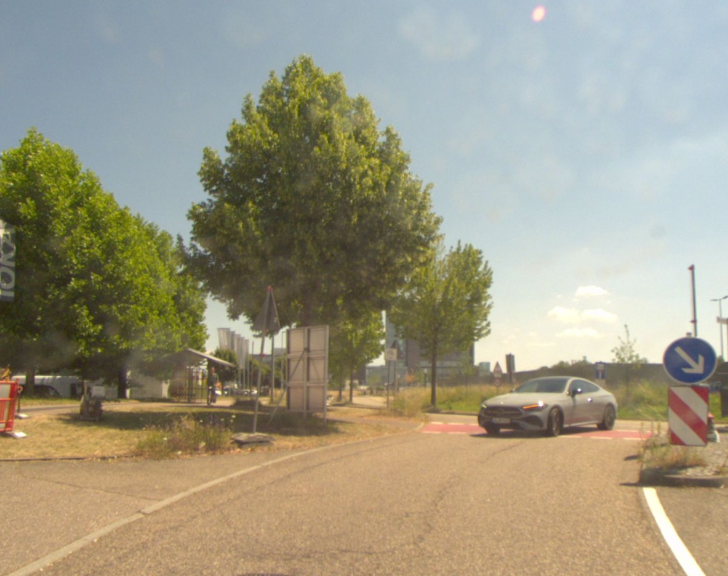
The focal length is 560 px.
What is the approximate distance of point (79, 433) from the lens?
38.7ft

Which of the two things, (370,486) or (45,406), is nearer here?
(370,486)

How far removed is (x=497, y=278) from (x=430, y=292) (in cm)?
416

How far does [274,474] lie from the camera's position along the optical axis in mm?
8772

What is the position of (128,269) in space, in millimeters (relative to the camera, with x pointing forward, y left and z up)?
(23170, 9530, 684)

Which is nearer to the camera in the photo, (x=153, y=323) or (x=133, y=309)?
(x=133, y=309)

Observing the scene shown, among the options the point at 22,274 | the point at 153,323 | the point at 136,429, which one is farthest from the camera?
the point at 153,323

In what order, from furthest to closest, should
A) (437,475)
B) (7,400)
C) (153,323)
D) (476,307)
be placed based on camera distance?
1. (476,307)
2. (153,323)
3. (7,400)
4. (437,475)

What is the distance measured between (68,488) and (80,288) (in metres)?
15.4

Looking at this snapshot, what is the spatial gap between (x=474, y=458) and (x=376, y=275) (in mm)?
5239

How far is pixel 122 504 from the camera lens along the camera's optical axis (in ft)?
21.8

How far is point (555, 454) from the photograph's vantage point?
11.8m

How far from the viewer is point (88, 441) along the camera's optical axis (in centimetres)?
1083

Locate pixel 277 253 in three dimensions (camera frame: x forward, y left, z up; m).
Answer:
(14.04, 2.12, 0.80)

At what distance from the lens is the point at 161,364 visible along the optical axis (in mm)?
32349

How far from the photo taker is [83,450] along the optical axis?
985 centimetres

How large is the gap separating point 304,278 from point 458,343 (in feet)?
56.8

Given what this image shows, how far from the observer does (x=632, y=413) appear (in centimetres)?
2927

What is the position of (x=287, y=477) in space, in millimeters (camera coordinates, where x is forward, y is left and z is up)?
(8475, 1198, -2970)

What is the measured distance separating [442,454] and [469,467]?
1895 millimetres

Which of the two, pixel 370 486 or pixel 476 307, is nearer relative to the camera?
pixel 370 486

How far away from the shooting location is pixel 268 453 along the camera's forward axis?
33.1 ft

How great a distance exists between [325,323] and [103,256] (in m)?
8.83
